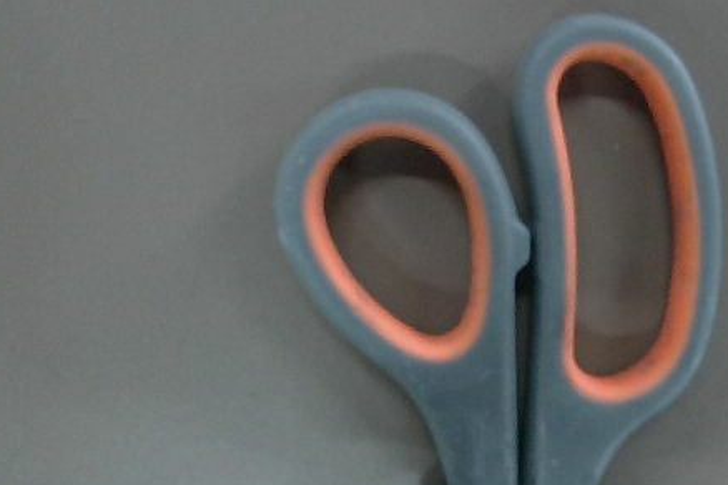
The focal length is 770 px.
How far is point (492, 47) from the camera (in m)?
0.141
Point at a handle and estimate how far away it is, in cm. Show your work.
Position in the image: (585, 412)
Endpoints: (536, 299), (715, 296)
Apparent size = sqrt((715 - 536)^2 + (299 - 296)^2) = 179 px
Actual size ≈ 3.5 cm
Distance = focal length * actual size / apparent size = 770 * 3.5 / 179 = 15.1 cm
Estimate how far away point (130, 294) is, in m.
0.144
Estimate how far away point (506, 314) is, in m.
0.140
